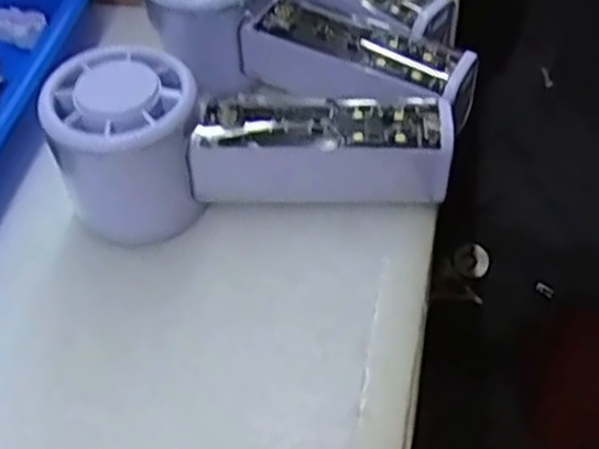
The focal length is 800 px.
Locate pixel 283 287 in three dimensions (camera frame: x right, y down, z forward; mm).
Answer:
(-6, 24, 306)

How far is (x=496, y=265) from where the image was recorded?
1.742 feet

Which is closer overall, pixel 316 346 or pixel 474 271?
pixel 316 346

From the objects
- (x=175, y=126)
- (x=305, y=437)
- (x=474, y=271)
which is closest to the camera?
(x=305, y=437)

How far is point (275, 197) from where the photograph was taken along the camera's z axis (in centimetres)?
32.4

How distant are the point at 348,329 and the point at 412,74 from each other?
113 millimetres

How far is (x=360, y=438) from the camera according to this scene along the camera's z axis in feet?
0.866

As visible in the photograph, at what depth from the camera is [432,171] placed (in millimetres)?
308

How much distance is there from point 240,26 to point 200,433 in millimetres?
177

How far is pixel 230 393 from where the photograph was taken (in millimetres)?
282

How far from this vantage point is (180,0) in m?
0.344

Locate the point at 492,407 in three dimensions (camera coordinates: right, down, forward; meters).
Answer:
(0.162, 0.154, 0.665)

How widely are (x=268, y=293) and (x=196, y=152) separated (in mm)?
61

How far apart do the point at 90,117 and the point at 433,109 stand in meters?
0.128

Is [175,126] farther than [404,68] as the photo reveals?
No

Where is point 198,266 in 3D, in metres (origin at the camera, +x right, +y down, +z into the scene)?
(-0.040, 0.017, 0.317)

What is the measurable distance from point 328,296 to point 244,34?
128 millimetres

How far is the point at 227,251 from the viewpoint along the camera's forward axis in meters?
0.319

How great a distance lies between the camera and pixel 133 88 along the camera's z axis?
1.005ft

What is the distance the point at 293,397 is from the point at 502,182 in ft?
0.978

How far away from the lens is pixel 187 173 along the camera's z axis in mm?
315

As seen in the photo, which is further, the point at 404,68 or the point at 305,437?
the point at 404,68

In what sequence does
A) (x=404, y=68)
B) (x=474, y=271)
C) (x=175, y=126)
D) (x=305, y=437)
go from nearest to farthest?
(x=305, y=437)
(x=175, y=126)
(x=404, y=68)
(x=474, y=271)
